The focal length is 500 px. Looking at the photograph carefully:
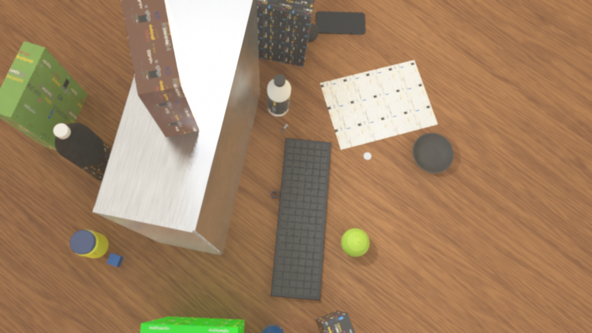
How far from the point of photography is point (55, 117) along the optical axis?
50.85 inches

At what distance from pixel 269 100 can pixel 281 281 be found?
18.98 inches

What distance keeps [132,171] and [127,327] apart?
0.614 m

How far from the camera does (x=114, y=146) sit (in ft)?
2.789

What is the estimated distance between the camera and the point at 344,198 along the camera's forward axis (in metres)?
1.391

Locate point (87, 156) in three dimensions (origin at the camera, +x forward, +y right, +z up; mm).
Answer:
(1159, -483, 22)

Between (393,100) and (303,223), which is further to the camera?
(393,100)

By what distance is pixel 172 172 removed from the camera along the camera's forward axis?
0.844 meters

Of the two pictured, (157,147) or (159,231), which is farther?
(159,231)

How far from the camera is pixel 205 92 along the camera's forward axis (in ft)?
2.896

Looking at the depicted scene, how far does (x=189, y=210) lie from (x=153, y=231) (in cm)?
18.8

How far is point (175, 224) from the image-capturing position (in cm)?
82.3

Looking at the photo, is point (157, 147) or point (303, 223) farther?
point (303, 223)

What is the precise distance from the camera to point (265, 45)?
1.395 metres

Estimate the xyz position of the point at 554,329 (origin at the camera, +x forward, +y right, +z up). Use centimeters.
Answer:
(133.5, 69.0, -43.5)

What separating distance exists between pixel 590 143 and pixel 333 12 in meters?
0.852

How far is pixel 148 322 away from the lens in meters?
1.036
